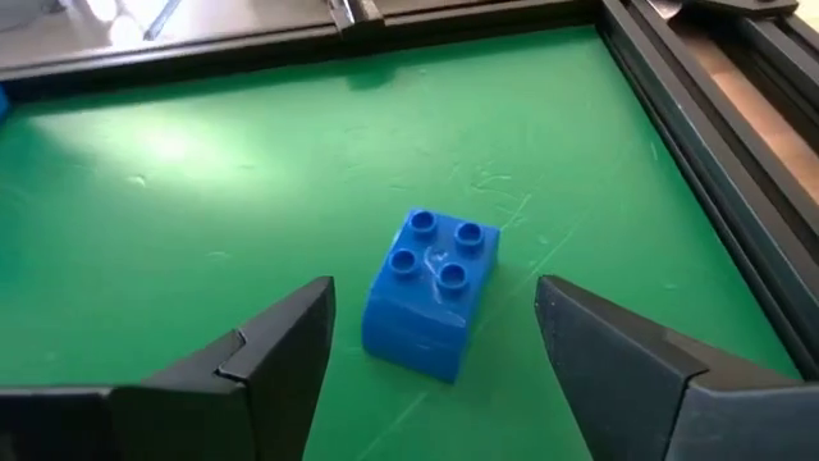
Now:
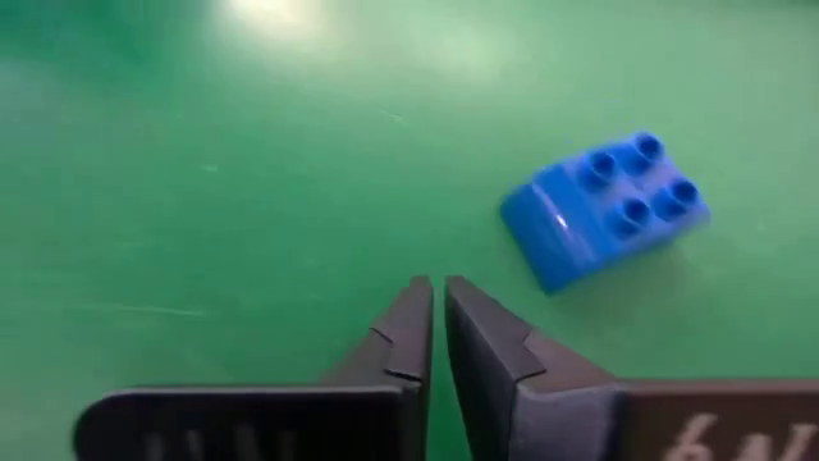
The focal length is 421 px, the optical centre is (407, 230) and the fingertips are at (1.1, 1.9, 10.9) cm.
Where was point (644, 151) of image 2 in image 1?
[420, 226]
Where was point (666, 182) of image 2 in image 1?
[454, 232]
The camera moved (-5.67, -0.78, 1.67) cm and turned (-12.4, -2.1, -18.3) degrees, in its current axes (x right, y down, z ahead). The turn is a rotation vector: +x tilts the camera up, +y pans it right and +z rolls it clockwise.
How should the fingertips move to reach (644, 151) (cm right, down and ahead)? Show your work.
Match in image 1: (420, 226)
Lens distortion: small
Without the rotation = (420, 226) rotated by (12.4, 2.1, 18.3) degrees = (451, 142)
Parallax in x = 451 - 644 = -193 px
Pixels from centre = 451 - 407 = 44 px
Depth = (focal length · move right - pixels from centre · move ahead) / parallax = (421 · (-5.67) - 44 · 1.67) / (-193) = (-2387.07 - 73.48) / (-193) = -2460.55 / (-193) = 12.7 cm
Right of the camera = (x - centre x) · depth / focal length = (644 - 407) · 12.7 / 421 = 7.1 cm
Down from the camera = (y - centre y) · depth / focal length = (151 - 230) · 12.7 / 421 = -2.4 cm
Offset = (right, down, depth) - fingertips = (7.1, -2.4, 12.7) - (1.1, 1.9, 10.9) = (6.0, -4.3, 1.8) cm
Is that point where the fingertips would close? no
